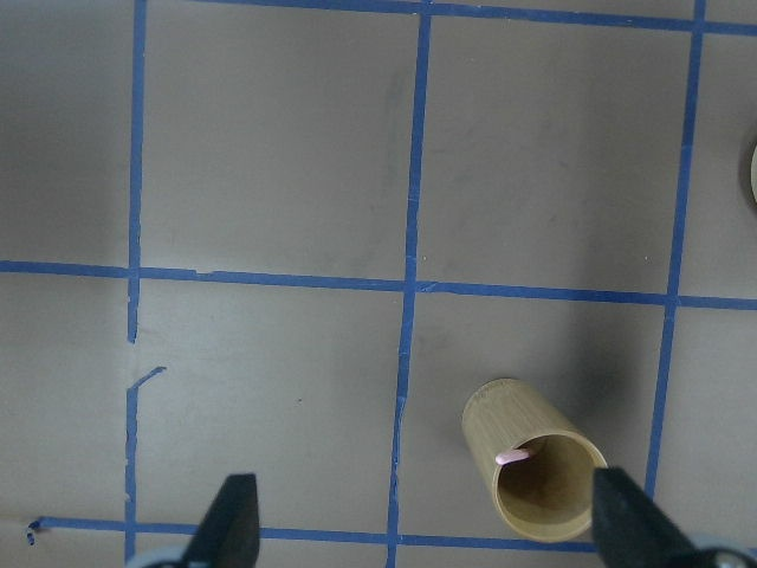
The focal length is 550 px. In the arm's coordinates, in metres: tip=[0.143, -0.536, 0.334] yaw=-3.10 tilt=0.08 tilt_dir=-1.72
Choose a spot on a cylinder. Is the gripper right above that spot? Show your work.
Cylinder: pixel (539, 491)
Going straight down, the gripper lands at: (390, 334)
Gap right in the picture ≈ 0.117 m
Gap up in the picture ≈ -0.124 m
Picture right, in the arm's axes = (cos(yaw), sin(yaw)) = (cos(-3.10), sin(-3.10)) = (-0.999, -0.042)
Picture up, in the arm's axes = (-sin(yaw), cos(yaw)) = (0.042, -0.999)
Move = gap right * picture right + gap up * picture up = 0.117 * (-0.999, -0.042) + (-0.124) * (0.042, -0.999) = (-0.122, 0.119) m
New position = tip + move = (0.143, -0.536) + (-0.122, 0.119) = (0.021, -0.417) m
Distance to move = sqrt((-0.122)^2 + 0.119^2) = 0.170 m
Lined up (within 0.02 m)? 0.170 >= 0.02, so no
